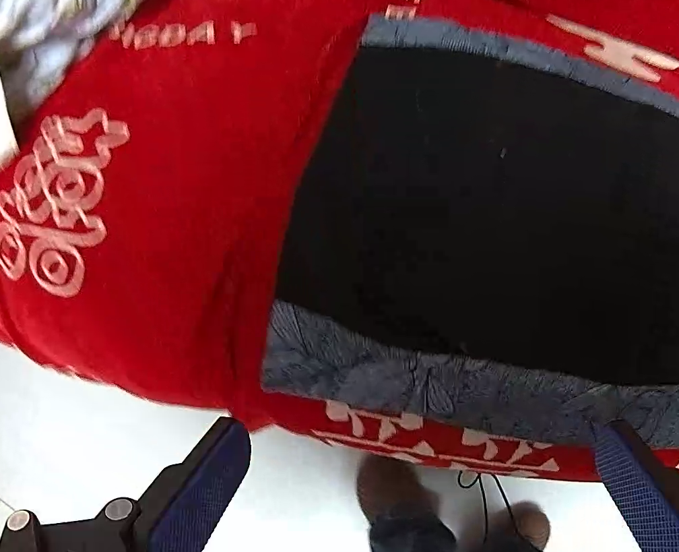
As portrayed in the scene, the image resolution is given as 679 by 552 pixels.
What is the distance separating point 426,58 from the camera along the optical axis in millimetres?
352

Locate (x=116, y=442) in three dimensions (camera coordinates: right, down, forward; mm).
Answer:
(-516, 352, 784)

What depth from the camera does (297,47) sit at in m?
0.407

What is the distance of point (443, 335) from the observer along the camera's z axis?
0.308 meters

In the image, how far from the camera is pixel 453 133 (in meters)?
0.329

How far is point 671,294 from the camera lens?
0.297m

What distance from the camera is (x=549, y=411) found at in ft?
0.954

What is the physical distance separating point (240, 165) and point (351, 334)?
0.602ft

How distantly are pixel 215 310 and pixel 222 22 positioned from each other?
334 millimetres

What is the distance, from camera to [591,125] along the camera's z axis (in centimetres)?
32.2

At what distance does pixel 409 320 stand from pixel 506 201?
0.127m

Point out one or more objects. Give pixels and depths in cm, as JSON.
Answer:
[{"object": "white floor", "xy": [101, 447], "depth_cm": 78.3}, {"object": "black pants", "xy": [519, 218], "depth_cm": 31.7}, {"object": "red blanket", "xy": [161, 218], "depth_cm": 35.8}]

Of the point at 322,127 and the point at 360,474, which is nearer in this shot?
the point at 322,127

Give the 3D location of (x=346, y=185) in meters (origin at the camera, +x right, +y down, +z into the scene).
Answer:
(0.005, -0.076, 0.347)

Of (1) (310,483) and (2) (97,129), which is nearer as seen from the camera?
(2) (97,129)

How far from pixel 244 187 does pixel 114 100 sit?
203 mm

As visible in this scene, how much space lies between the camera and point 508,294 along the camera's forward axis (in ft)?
1.021
